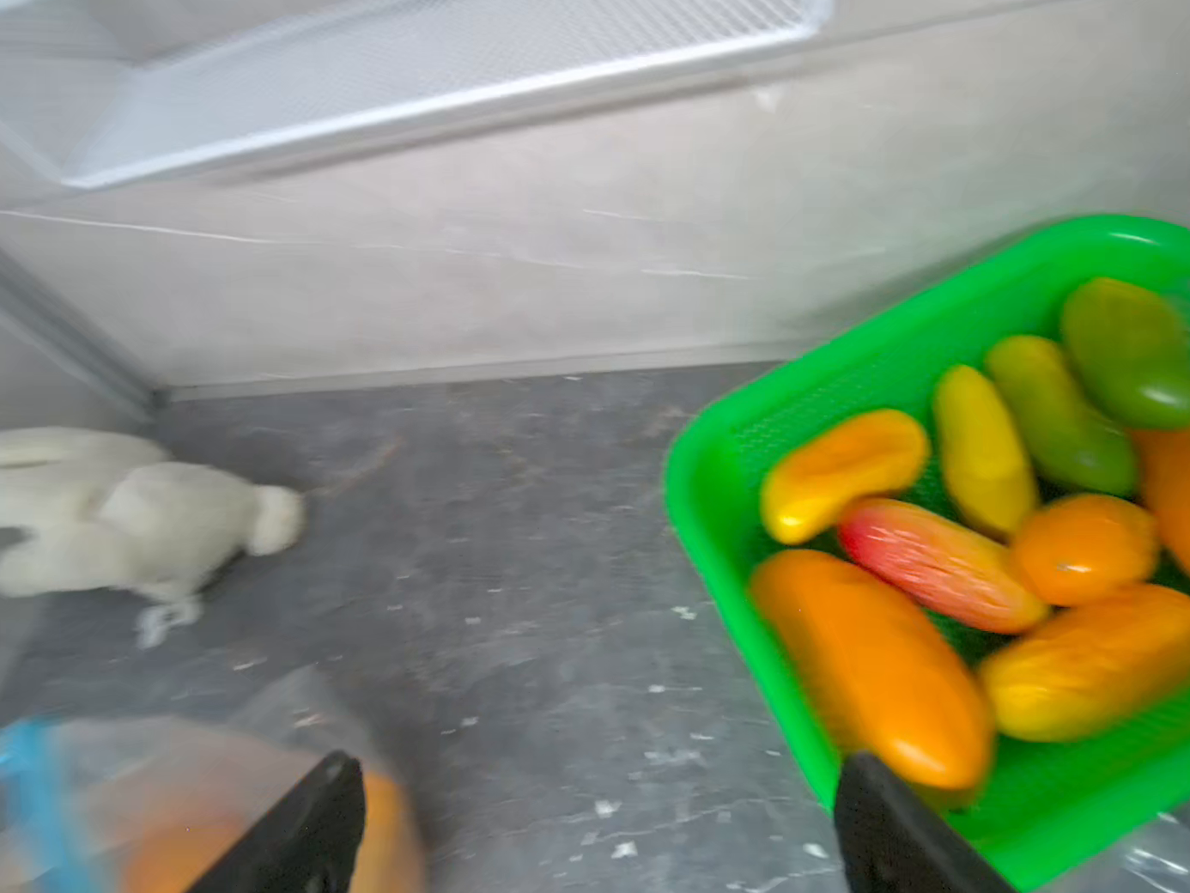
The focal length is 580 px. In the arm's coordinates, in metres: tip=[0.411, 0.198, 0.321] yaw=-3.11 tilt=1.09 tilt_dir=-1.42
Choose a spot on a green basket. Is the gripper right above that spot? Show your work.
Green basket: pixel (707, 484)
Spot straight below the gripper: (725, 857)
Offset right in the picture ≈ 0.013 m (as if seen from straight overhead; perspective puts the point's pixel left of the landing spot)
Offset up in the picture ≈ 0.185 m
Picture right, in the arm's axes = (cos(yaw), sin(yaw)) = (cos(-3.11), sin(-3.11)) = (-1.000, -0.032)
Picture up, in the arm's axes = (-sin(yaw), cos(yaw)) = (0.032, -1.000)
Move = offset right · picture right + offset up · picture up = 0.013 · (-1.000, -0.032) + 0.185 · (0.032, -1.000) = (-0.007, -0.185) m
Target = tip + move = (0.411, 0.198) + (-0.007, -0.185) = (0.404, 0.013) m
Length of the move = √((-0.007)² + (-0.185)²) = 0.185 m
Lined up (within 0.02 m)? 0.185 ≥ 0.02, so no
